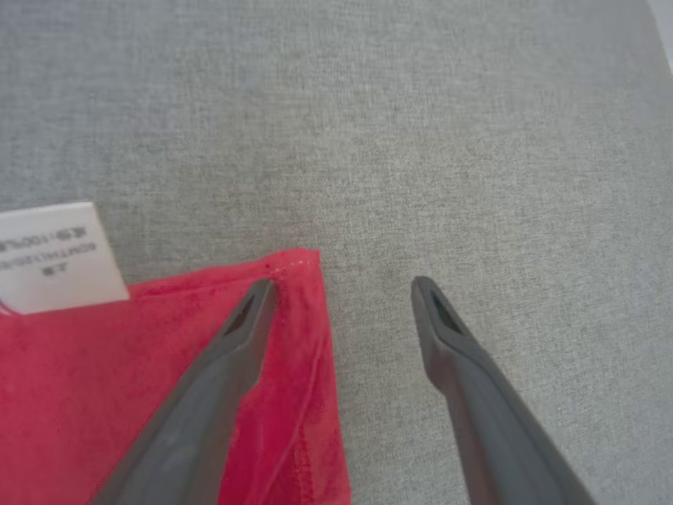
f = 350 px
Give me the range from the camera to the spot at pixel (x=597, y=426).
Maybe 13.5cm.
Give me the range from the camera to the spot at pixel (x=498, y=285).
Maybe 13.4cm.
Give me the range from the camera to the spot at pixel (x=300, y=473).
Maybe 10.2cm.
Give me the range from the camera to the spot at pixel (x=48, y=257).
Maybe 8.1cm.
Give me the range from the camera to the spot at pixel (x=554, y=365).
Maybe 13.4cm.
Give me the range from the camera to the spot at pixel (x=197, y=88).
Maybe 12.1cm.
